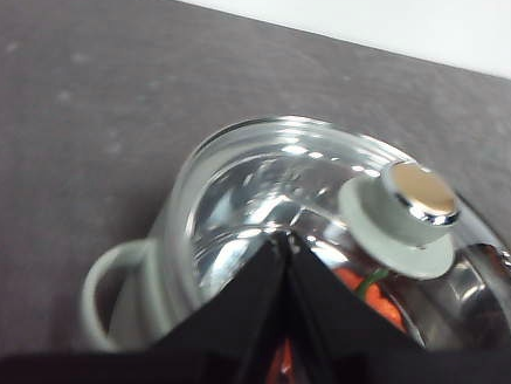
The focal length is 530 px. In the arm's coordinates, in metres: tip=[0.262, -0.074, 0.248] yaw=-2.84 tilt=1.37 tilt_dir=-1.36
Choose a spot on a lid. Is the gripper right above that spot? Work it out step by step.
Lid: pixel (288, 189)
Where the gripper would land: below the picture
Error right in the picture: about 0.056 m
Error up in the picture: about 0.205 m
Picture right, in the arm's axes = (cos(yaw), sin(yaw)) = (cos(-2.84), sin(-2.84)) = (-0.955, -0.297)
Picture up, in the arm's axes = (-sin(yaw), cos(yaw)) = (0.297, -0.955)
Move = error right * picture right + error up * picture up = 0.056 * (-0.955, -0.297) + 0.205 * (0.297, -0.955) = (0.007, -0.212) m
Target = tip + move = (0.262, -0.074) + (0.007, -0.212) = (0.269, -0.286) m
Distance to move = sqrt(0.007^2 + (-0.212)^2) = 0.212 m
Lined up (within 0.02 m)? 0.212 >= 0.02, so no
